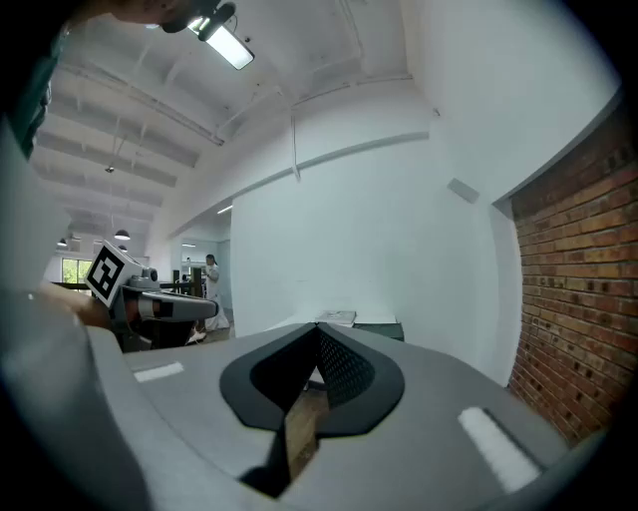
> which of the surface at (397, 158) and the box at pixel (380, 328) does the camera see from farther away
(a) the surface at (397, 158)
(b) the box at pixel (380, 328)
a
